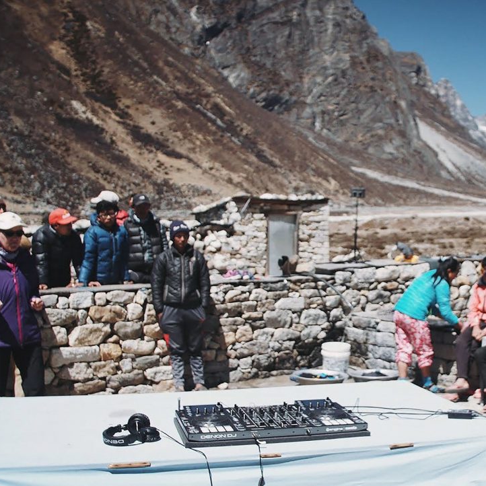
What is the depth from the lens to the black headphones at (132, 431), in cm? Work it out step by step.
Opposite edges: (102, 439), (159, 432)
True size across the line of sight ≈ 30.9 cm
Apparent size = √((159 - 102)² + (439 - 432)²) = 57 px
Focal length ≈ 680 px
Distance from the camera = focal length · true size / apparent size = 680 · 30.9 / 57 = 368.6 cm
